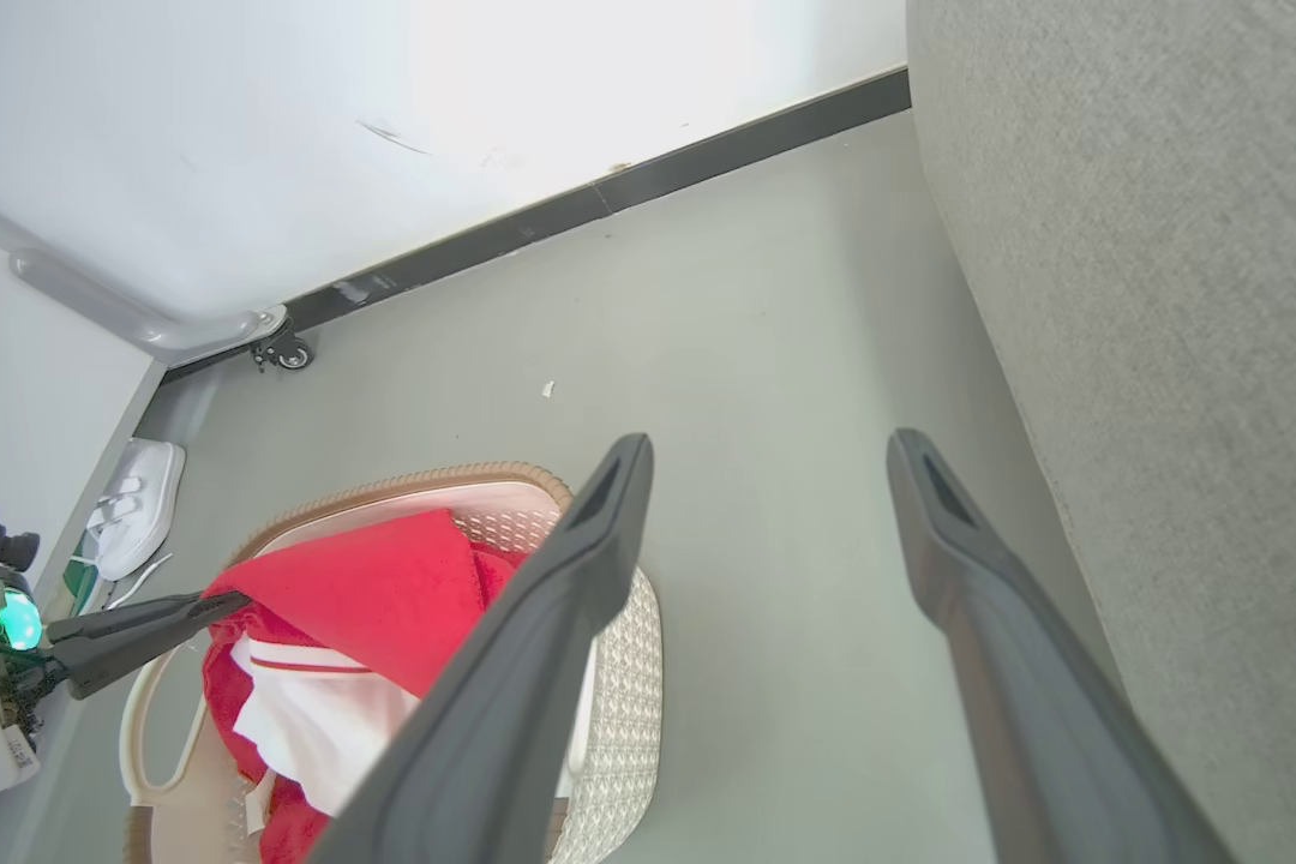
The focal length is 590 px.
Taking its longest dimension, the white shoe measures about seventeen centimetres.
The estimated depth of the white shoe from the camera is sixty-four centimetres.
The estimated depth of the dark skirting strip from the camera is sixty-five centimetres.
